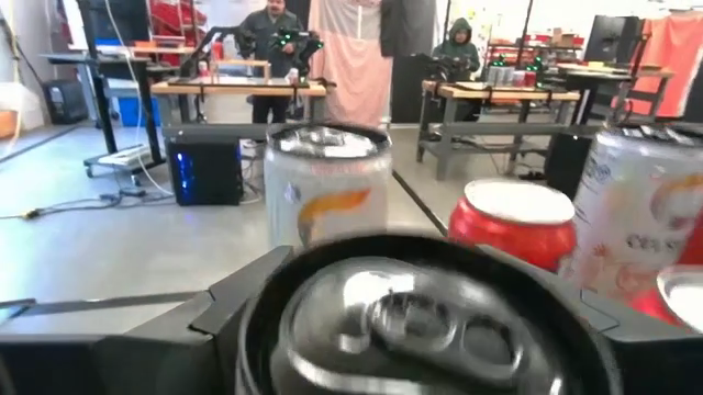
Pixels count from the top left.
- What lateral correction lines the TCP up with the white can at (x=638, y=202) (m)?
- For the white can at (x=638, y=202): 0.142 m right.
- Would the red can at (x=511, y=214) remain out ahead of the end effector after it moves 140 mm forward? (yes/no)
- No.
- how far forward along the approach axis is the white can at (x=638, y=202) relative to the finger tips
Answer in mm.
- 81 mm or so.
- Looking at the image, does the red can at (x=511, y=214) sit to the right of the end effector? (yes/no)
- Yes.
